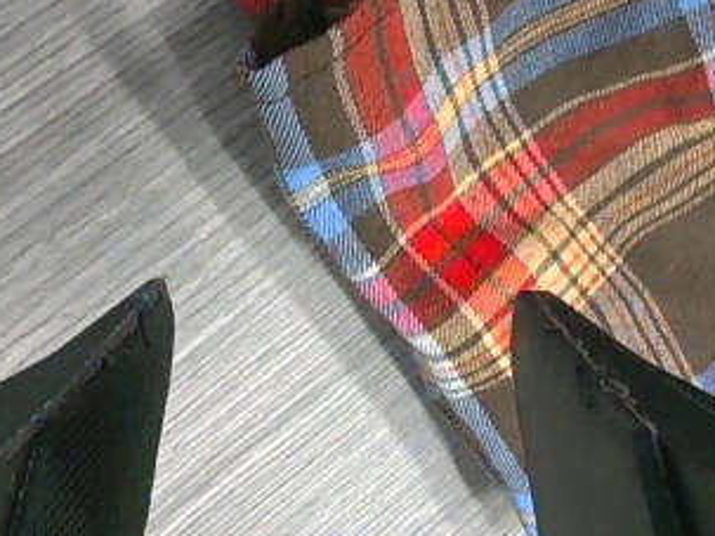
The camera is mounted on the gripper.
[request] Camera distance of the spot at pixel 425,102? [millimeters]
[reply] 183 mm
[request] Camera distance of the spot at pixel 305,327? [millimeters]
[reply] 224 mm
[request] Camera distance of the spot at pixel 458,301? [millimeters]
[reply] 203 mm
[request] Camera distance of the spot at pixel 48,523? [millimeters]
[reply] 89 mm
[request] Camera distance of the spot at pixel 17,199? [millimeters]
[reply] 181 mm
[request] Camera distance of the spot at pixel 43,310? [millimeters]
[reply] 192 mm
